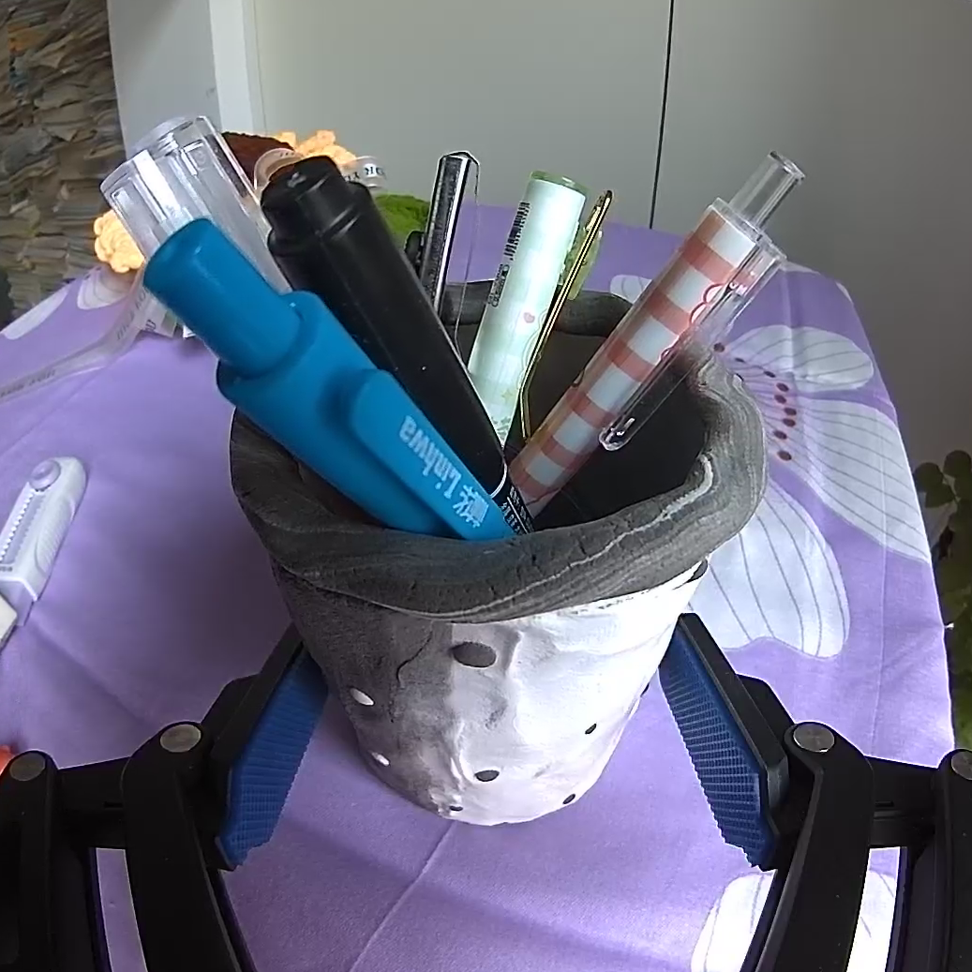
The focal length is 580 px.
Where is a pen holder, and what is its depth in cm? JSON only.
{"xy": [491, 673], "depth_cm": 6.5}
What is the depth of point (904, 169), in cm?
43.4
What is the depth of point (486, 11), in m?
0.475
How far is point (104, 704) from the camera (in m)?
0.131
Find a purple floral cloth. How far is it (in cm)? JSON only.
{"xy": [600, 922], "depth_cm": 9.8}
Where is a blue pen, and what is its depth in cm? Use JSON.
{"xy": [293, 368], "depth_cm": 4.3}
